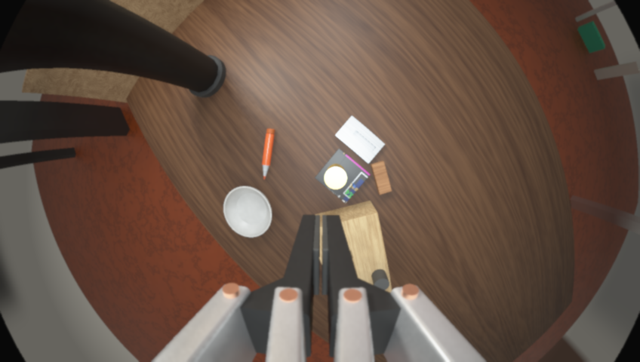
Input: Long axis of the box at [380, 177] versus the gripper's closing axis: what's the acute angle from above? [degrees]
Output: about 72 deg
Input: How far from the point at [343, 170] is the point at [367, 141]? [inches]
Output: about 3.7 inches
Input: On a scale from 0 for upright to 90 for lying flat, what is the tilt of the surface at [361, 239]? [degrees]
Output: about 90 deg
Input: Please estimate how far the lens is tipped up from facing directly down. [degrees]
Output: about 10 deg
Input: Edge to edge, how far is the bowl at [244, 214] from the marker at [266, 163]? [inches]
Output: about 0.9 inches
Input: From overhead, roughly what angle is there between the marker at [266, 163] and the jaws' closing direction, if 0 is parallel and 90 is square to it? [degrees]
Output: about 81 deg
